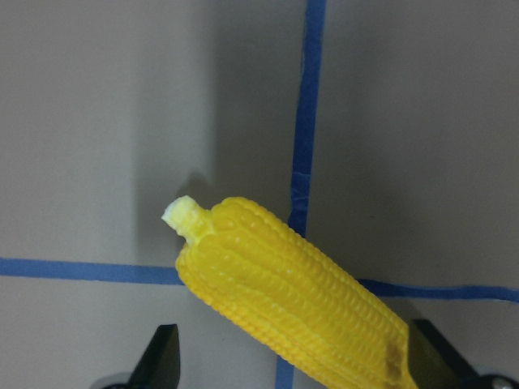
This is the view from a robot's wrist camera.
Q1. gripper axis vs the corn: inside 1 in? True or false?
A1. true

